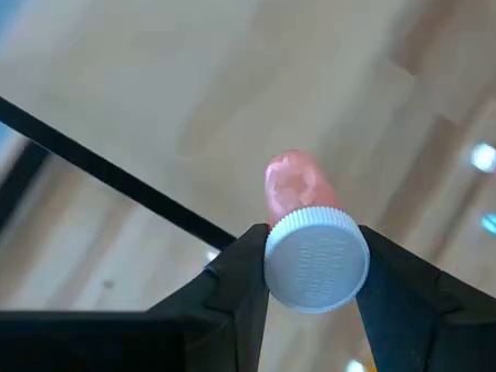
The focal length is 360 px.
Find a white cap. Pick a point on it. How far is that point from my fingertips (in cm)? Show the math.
Where the fingertips would meet: at (316, 242), depth: about 11.0 cm
White cap: at (317, 252), depth: about 8.4 cm
Ahead = object depth - fingertip depth = 8.4 - 11.0 = -2.6 cm
Right of the fingertips: about -0.2 cm
Down from the fingertips: about -0.2 cm
Distance = sqrt(ahead^2 + right^2 + down^2) = sqrt((-2.6)^2 + (-0.2)^2 + (-0.2)^2) = 2.6 cm
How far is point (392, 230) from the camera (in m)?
0.398
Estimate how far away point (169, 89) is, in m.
0.221
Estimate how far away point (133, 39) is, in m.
0.217
